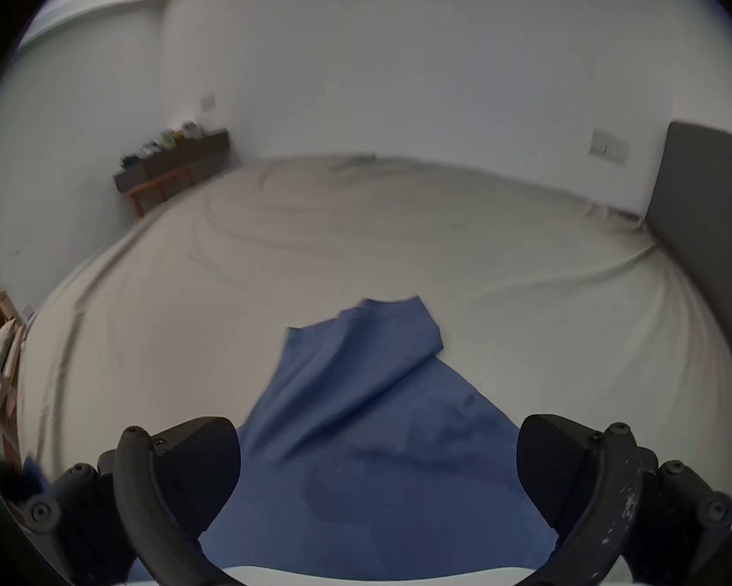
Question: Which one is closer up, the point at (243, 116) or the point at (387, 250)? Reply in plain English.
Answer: Comparing the point at (243, 116) with the point at (387, 250), the nearer to the camera is the point at (387, 250).

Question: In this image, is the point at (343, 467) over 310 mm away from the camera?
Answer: No.

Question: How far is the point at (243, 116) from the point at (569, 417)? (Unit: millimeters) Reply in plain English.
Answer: Between the point at (243, 116) and the point at (569, 417), the distance is 1805 mm.

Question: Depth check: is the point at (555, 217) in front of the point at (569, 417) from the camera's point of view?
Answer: No.

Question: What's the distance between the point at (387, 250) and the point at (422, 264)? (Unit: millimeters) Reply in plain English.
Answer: The point at (387, 250) and the point at (422, 264) are 67 mm apart.

